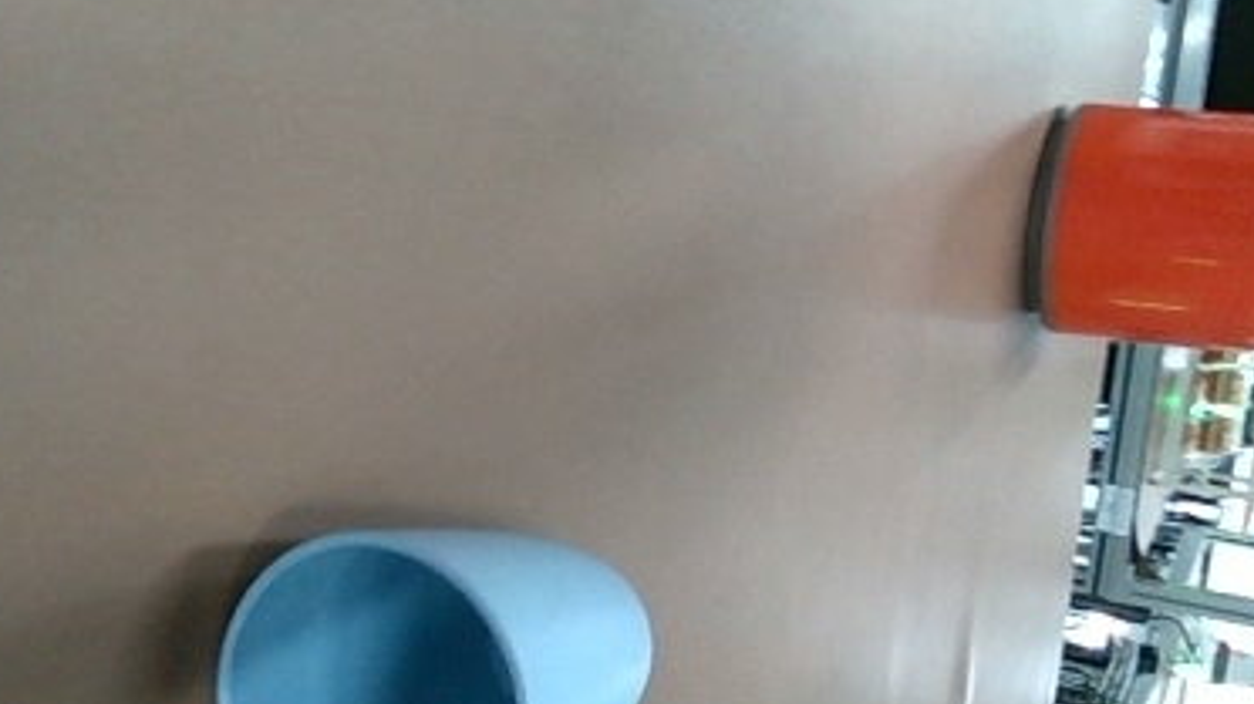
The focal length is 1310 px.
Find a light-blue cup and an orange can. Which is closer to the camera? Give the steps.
Light-blue cup: pixel (423, 685), depth ≈ 35.7 cm
Orange can: pixel (1178, 224), depth ≈ 95.1 cm
Comparison: 35.7 < 95.1
Answer: light-blue cup
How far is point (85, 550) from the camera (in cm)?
25.7
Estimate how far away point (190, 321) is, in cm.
27.1
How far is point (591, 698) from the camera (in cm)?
32.1
